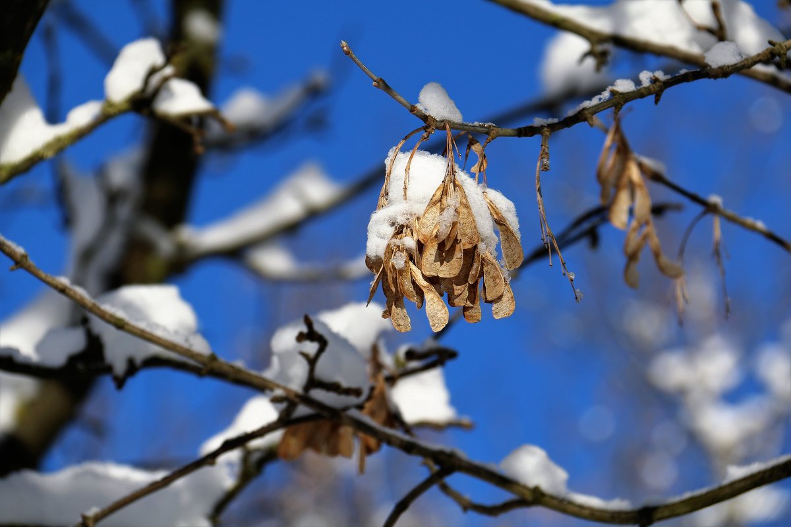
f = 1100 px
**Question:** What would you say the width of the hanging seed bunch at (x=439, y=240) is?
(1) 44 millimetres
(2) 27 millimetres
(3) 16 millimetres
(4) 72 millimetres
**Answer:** (4) 72 millimetres

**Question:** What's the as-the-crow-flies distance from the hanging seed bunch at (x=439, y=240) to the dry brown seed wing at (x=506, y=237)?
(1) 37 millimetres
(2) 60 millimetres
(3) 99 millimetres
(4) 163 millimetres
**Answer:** (1) 37 millimetres

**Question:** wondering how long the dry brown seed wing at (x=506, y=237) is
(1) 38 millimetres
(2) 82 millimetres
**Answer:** (1) 38 millimetres

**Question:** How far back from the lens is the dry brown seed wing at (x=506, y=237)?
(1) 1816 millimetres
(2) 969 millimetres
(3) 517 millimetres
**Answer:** (3) 517 millimetres

